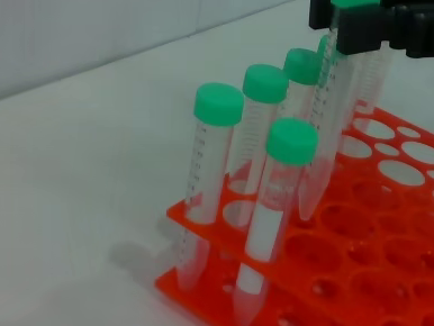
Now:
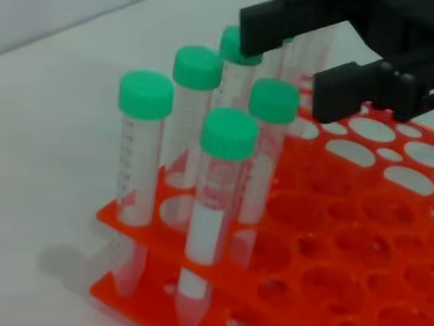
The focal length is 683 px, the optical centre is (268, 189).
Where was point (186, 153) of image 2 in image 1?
[249, 163]
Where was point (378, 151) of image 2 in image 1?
[428, 172]
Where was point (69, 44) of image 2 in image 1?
[141, 65]
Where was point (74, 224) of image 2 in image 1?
[142, 225]
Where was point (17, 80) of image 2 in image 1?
[94, 95]
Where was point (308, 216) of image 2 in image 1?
[359, 227]
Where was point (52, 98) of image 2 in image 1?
[124, 113]
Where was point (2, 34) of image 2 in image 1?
[83, 54]
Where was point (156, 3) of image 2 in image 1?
[222, 32]
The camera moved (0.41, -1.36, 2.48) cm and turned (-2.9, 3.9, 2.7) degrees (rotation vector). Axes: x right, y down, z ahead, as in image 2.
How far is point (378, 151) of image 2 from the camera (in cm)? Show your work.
Match in image 1: (428, 172)
Lens distortion: small
With the camera's turn undone = (428, 172) rotated by (2.9, -3.9, -2.7) degrees = (378, 131)
Disparity in y = 131 - 151 = -20 px
Pixels from centre = 131 - 189 = -58 px
Depth = (focal length * move down - pixels from centre * move ahead) / disparity = (683 * (-1.36) - (-58) * 2.48) / (-20) = (-928.88 - (-143.84)) / (-20) = -785.04 / (-20) = 39.3 cm
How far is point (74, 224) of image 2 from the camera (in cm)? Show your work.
Match in image 1: (142, 225)
Lens distortion: small
With the camera's turn undone = (142, 225) rotated by (2.9, -3.9, -2.7) degrees = (95, 198)
Disparity in y = 198 - 224 = -26 px
Pixels from centre = 198 - 189 = 9 px
Depth = (focal length * move down - pixels from centre * move ahead) / disparity = (683 * (-1.36) - 9 * 2.48) / (-26) = (-928.88 - 22.32) / (-26) = -951.2 / (-26) = 36.6 cm
